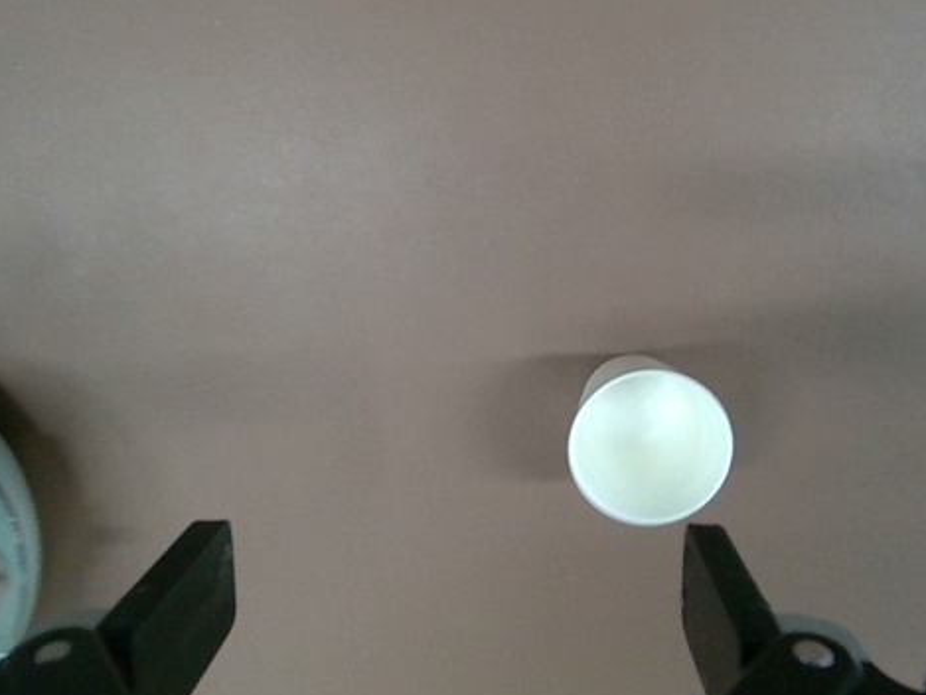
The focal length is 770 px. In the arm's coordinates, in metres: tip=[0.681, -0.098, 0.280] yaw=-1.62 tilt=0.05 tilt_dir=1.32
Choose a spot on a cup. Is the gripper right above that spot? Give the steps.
Cup: at (650, 433)
Where the gripper would land: (515, 343)
Gap right in the picture ≈ 0.078 m
Gap up in the picture ≈ -0.052 m
Picture right, in the arm's axes = (cos(yaw), sin(yaw)) = (cos(-1.62), sin(-1.62)) = (-0.049, -0.999)
Picture up, in the arm's axes = (-sin(yaw), cos(yaw)) = (0.999, -0.049)
Move = gap right · picture right + gap up · picture up = 0.078 · (-0.049, -0.999) + (-0.052) · (0.999, -0.049) = (-0.056, -0.075) m
Target = tip + move = (0.681, -0.098) + (-0.056, -0.075) = (0.625, -0.173) m
Distance to move = √((-0.056)² + (-0.075)²) = 0.094 m
Lined up (within 0.02 m)? 0.094 ≥ 0.02, so no
